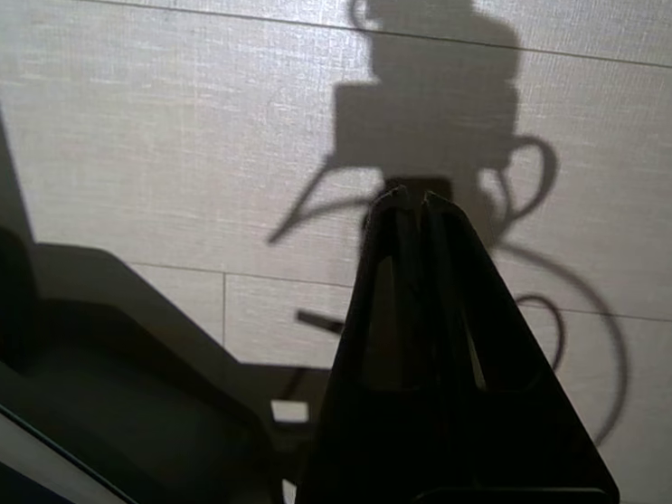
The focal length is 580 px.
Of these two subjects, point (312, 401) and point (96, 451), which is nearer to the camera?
point (96, 451)

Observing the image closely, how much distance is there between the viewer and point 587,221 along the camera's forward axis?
429 mm

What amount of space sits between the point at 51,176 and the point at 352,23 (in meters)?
0.25

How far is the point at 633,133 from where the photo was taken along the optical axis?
1.307ft

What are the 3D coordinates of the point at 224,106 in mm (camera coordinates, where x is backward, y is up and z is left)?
(-416, 104, 79)

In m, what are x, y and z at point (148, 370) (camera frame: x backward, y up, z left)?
(-0.519, -0.102, 0.162)

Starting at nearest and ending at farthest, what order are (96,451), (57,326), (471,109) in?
(96,451), (471,109), (57,326)

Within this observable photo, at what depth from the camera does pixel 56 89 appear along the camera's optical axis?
16.57 inches

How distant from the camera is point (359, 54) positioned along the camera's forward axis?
39.2cm

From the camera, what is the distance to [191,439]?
1.448 feet

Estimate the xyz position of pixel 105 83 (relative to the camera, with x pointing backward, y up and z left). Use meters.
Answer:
(-0.416, 0.119, 0.163)

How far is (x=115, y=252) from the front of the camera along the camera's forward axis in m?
0.47

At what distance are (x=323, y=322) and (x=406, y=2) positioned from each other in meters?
0.25

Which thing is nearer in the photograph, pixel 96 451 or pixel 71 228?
pixel 96 451

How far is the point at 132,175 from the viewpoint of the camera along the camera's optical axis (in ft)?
1.46

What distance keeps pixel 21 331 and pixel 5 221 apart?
0.09m

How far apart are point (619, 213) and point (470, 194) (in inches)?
4.48

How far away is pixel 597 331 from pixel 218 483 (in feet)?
1.03

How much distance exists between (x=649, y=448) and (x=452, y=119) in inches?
14.03

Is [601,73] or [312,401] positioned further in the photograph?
[312,401]

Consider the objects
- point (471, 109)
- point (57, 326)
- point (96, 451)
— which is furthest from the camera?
point (57, 326)

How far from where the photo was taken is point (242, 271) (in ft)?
1.54

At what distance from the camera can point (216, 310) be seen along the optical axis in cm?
48.9
